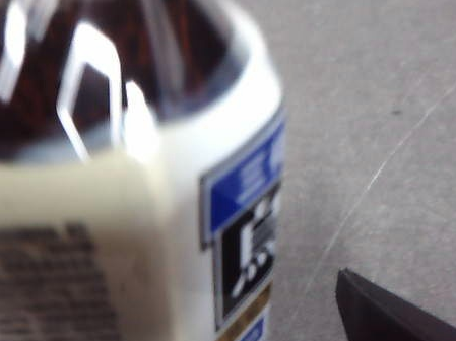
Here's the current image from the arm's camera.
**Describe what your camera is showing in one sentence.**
A blurry close-up of a bottle with dark contents and a pale label with blue and black panels, against a grey surface, with a dark gripper tip at the lower right.

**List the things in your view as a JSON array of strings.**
["bottle with a label", "grey surface", "dark gripper tip"]

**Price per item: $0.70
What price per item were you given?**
The price given is $0.70 per item.

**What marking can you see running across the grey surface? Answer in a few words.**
A thin, pale scratch-like line

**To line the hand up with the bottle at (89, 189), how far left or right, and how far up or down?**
1.2 centimeters to the left; 4.8 centimeters up

